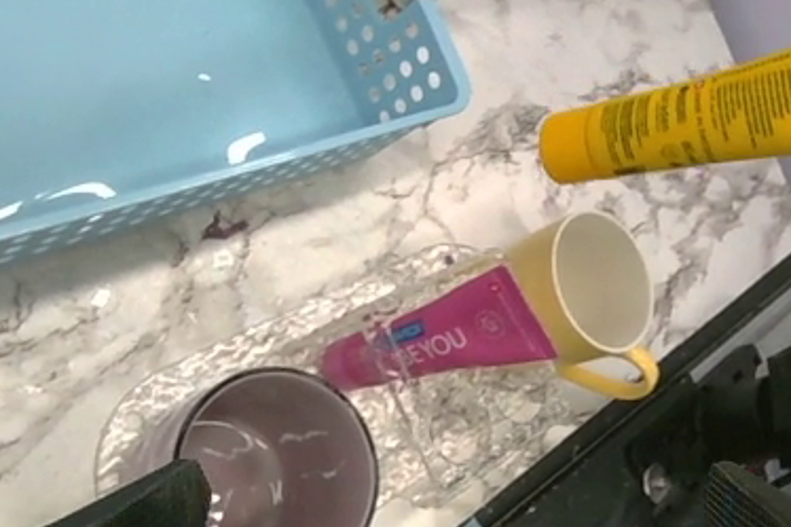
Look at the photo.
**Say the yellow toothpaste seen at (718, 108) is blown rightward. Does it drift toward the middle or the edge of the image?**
the edge

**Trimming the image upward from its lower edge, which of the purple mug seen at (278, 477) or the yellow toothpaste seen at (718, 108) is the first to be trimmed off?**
the purple mug

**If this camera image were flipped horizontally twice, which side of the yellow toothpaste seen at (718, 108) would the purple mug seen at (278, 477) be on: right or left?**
left

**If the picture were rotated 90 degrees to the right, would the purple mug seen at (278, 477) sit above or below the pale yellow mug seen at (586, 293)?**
above

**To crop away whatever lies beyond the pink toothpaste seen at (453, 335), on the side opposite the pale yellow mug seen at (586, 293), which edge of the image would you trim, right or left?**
left

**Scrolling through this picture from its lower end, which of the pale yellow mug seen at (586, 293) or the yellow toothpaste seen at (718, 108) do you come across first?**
the pale yellow mug

